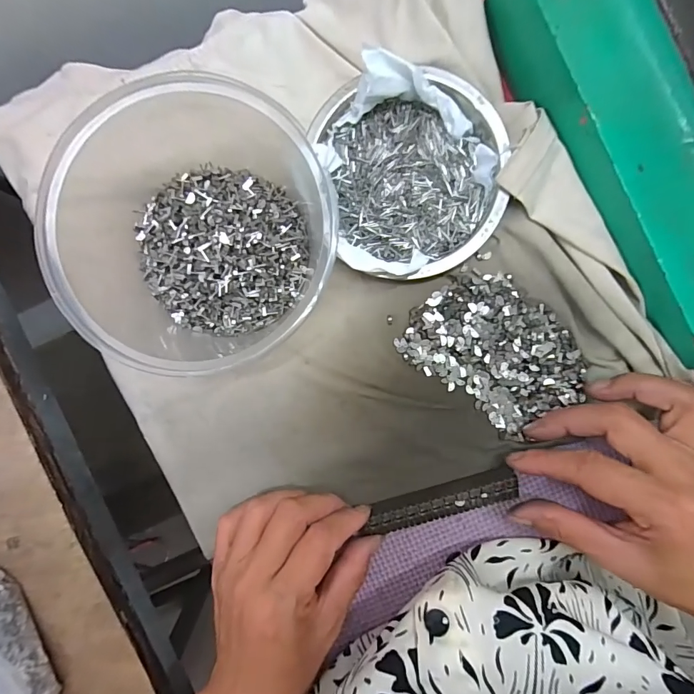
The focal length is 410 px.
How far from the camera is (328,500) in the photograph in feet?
0.79

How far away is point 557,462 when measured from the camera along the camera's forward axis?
8.80 inches

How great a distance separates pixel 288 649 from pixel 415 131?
297 millimetres

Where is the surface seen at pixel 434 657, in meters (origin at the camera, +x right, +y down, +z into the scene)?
(0.042, 0.151, 0.201)

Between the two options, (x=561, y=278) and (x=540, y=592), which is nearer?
(x=540, y=592)

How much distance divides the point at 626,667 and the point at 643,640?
0.05m

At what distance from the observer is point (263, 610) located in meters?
0.20

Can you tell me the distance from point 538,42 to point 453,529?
0.29 meters

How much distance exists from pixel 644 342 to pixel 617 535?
0.11 m

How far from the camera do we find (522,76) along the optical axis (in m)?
0.26

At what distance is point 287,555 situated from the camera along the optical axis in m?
0.22

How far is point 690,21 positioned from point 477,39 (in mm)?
106

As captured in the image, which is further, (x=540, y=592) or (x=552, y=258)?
(x=552, y=258)

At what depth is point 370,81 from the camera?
0.23 meters

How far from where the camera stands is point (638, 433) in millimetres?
209

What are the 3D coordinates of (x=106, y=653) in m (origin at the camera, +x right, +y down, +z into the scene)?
(-0.139, 0.178, 0.240)

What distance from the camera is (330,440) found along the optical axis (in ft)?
0.86

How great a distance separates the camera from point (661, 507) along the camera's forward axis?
0.19 meters

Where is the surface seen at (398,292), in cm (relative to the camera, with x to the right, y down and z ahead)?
(3.3, -3.5, 26.5)

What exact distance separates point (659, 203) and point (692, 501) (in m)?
0.15
